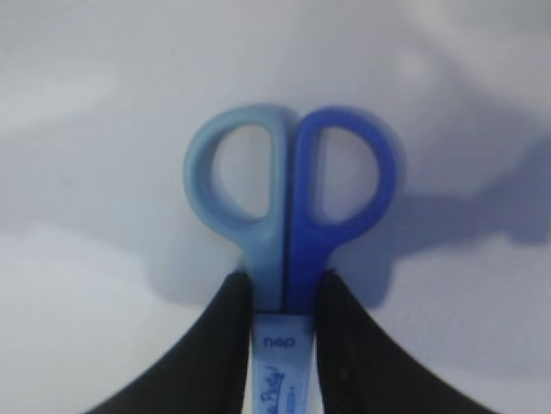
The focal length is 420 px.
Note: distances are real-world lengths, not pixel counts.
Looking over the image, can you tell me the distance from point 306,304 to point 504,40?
0.07 meters

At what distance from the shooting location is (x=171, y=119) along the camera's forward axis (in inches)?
4.00

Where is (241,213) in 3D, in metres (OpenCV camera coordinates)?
(-0.009, 0.005, 0.107)

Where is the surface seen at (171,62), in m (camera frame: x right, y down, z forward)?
(-0.024, -0.030, 0.097)

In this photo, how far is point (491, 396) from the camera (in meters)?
0.12

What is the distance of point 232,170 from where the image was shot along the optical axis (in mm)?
104

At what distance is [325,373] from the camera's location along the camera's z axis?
0.338 feet

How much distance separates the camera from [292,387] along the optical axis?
11.7cm

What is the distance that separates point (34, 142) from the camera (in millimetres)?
106

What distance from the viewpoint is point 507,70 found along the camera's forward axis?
0.306 feet

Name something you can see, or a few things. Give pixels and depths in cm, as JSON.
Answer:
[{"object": "blue scissors", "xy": [288, 198], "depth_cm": 10.4}]

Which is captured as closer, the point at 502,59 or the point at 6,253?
the point at 502,59

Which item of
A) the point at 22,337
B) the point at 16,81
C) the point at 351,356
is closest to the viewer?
the point at 351,356

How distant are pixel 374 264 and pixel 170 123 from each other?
0.06 metres

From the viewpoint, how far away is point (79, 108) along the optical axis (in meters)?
0.10

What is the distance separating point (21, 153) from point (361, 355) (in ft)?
0.30

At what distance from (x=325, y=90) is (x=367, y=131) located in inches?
0.53

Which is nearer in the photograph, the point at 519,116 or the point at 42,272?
the point at 519,116
